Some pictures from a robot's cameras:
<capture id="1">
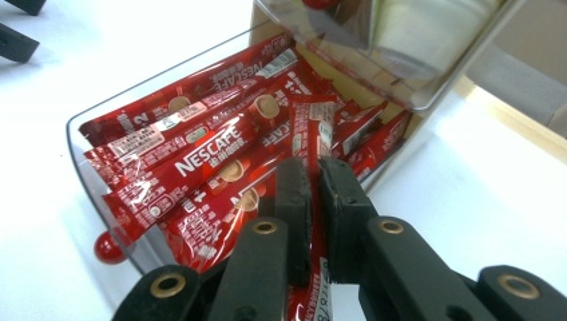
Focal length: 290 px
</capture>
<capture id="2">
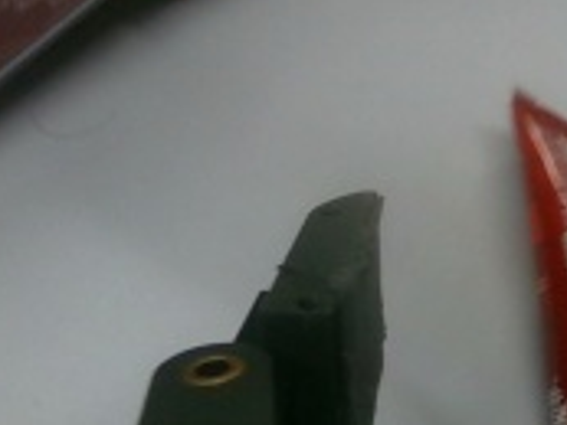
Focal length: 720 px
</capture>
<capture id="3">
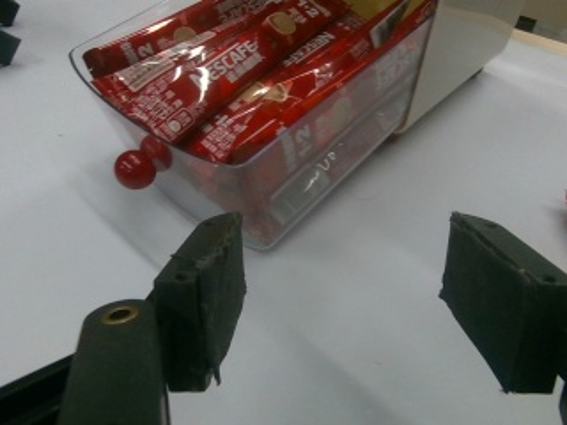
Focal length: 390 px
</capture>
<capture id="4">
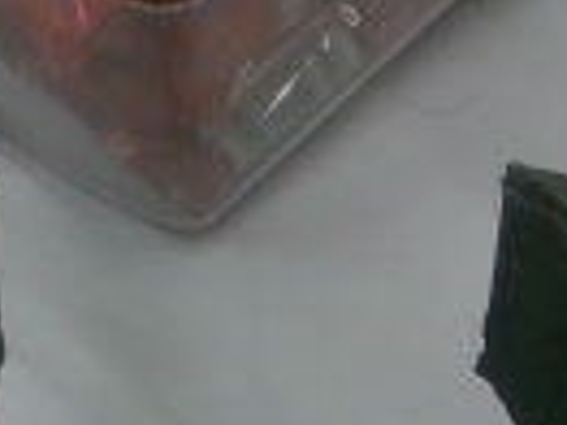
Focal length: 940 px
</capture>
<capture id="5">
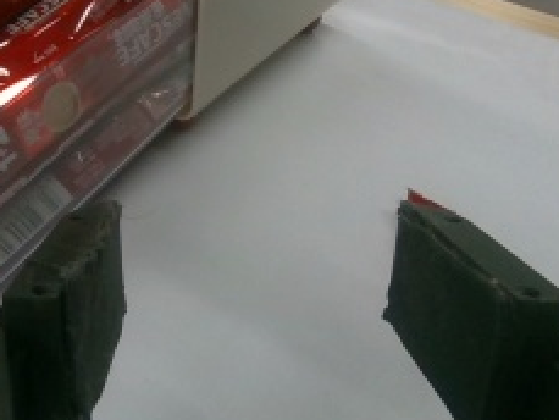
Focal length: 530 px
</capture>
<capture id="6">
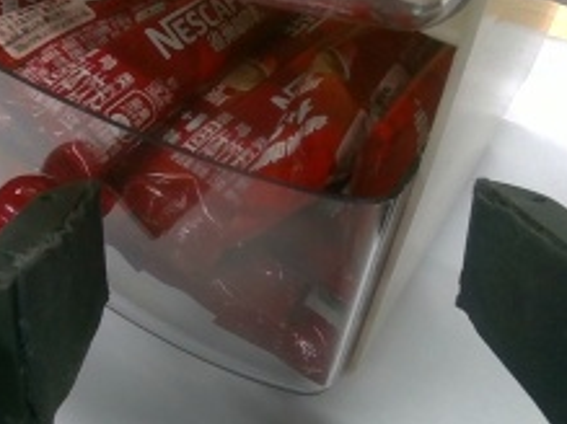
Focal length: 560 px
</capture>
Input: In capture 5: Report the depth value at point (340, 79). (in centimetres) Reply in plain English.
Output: It's roughly 28.8 cm from the lens.
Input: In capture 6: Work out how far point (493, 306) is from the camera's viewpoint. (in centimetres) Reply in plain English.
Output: Maybe 9.3 cm.
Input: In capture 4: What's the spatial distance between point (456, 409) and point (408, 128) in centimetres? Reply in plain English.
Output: Just about 6.2 cm.
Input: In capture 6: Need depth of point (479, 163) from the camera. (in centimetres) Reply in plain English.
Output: The depth is 21.5 cm.
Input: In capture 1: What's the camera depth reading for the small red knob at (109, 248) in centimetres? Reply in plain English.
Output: Approximately 13.6 cm.
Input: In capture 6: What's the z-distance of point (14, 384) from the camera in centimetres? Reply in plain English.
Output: 6.5 cm, roughly.
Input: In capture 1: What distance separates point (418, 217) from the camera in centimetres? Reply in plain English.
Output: Depth: 22.4 cm.
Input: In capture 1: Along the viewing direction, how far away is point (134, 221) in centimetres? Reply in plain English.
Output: Close to 13.8 cm.
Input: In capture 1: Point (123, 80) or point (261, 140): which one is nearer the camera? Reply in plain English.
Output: Going with point (261, 140).
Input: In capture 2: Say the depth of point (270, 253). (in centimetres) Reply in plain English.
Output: I'd estimate 16.1 cm.
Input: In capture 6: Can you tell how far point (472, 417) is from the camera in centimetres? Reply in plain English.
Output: Roughly 14.7 cm from the viewpoint.
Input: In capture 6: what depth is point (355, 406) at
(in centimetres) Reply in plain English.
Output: The camera is 14.5 cm from point (355, 406).
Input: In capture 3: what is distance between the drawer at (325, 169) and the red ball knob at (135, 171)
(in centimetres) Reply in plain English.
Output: Straight line: 8.3 cm.
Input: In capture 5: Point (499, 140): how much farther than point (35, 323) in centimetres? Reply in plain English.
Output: Roughly 20.7 cm farther from the camera.
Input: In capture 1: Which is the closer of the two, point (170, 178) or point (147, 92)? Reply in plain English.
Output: Point (170, 178) is closer.
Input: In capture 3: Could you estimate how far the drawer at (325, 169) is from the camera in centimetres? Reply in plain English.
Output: 17.8 cm or so.
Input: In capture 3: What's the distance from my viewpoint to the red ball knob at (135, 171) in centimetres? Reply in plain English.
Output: It's about 16.8 cm away.
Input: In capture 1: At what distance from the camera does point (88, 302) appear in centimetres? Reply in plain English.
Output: Its depth is about 15.2 cm.
